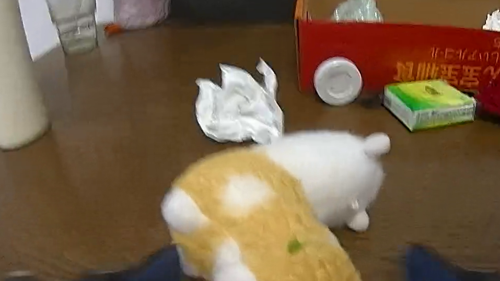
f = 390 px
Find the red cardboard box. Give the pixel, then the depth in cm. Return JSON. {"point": [428, 63], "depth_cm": 33.1}
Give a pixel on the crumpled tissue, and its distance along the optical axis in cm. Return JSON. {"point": [240, 107], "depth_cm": 28.5}
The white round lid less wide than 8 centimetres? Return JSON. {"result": true}
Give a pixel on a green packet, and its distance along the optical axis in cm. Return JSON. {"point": [428, 105], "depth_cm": 29.6}
